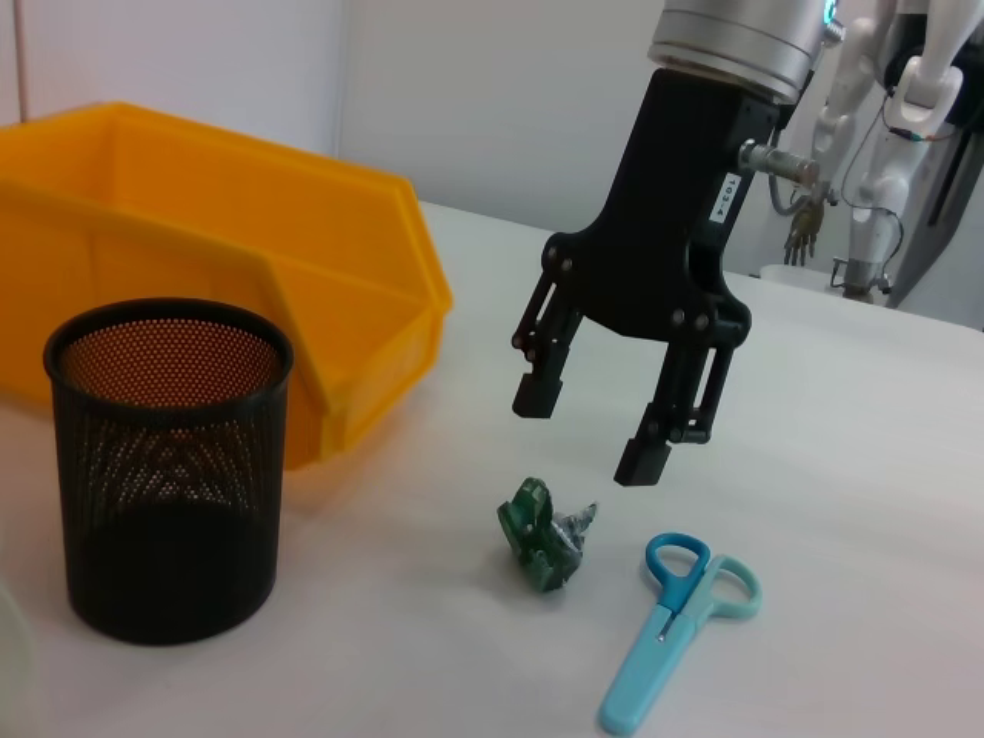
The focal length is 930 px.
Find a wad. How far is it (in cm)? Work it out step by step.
Position in the image: (543, 531)
Opposite edges: (499, 517), (581, 554)
Size in pixels = sqrt((581 - 499)^2 + (554 - 517)^2) = 90 px
True size ≈ 3.9 cm
Distance from the camera = focal length * true size / size in pixels = 930 * 3.9 / 90 = 40.3 cm
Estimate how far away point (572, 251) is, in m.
0.340
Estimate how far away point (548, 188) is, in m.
0.846
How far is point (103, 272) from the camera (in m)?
0.407
